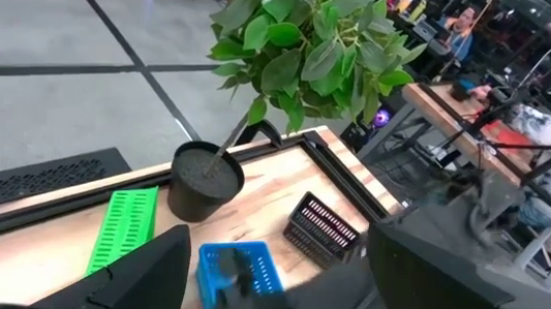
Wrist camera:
<question>How far does the hand need to go straight ahead to be even with the blue basket located at (271, 281)? (Unit: m) Leave out the unit.</question>
<answer>0.329</answer>
